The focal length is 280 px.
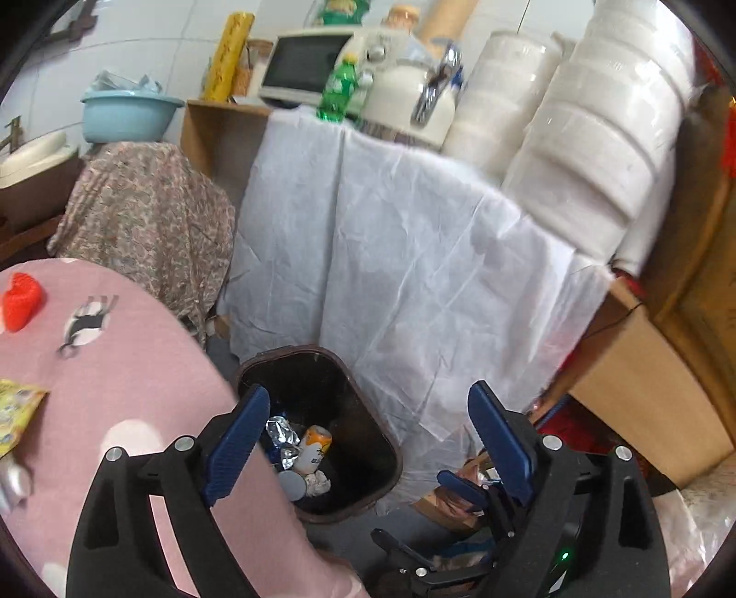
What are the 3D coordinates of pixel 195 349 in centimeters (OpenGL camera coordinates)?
(-18.2, -4.2, -25.4)

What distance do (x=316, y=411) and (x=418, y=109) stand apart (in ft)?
2.076

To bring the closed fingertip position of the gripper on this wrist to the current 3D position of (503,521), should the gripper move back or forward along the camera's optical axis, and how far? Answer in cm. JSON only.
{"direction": "forward", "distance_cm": 3.6}

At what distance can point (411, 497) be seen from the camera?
596mm

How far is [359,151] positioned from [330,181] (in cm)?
8.1

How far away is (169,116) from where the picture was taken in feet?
1.604

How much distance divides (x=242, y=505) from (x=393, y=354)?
1.139 feet

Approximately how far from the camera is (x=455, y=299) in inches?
16.11

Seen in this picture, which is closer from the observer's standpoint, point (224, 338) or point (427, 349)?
point (427, 349)

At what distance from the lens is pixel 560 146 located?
0.265m

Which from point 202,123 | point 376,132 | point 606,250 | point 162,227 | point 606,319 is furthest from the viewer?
point 202,123

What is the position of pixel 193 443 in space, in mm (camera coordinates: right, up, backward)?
(-54, -41, -67)

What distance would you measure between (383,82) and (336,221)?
10.96 inches

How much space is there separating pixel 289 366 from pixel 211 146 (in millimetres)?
1040

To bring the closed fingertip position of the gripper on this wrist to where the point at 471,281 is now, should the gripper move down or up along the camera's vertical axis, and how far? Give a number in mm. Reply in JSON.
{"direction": "up", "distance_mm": 76}

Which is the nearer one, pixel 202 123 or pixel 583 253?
pixel 583 253

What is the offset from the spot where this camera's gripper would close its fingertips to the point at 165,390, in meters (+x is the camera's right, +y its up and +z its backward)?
(-0.191, -0.042, -0.077)

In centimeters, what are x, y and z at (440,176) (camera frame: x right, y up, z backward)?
(10.8, 20.2, -38.7)

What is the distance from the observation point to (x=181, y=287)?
2.466 feet

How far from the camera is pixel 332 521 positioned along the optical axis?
0.298 metres

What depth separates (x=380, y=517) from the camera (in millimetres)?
722

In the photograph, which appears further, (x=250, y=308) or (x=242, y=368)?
(x=250, y=308)

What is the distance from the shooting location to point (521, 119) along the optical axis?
37.7cm

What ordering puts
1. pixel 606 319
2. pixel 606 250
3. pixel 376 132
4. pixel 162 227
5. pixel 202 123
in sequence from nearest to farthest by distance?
pixel 606 250, pixel 606 319, pixel 376 132, pixel 162 227, pixel 202 123

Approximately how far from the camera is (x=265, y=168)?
0.533 meters

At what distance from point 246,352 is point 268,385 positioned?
1.120ft

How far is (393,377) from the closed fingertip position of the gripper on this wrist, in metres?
0.364
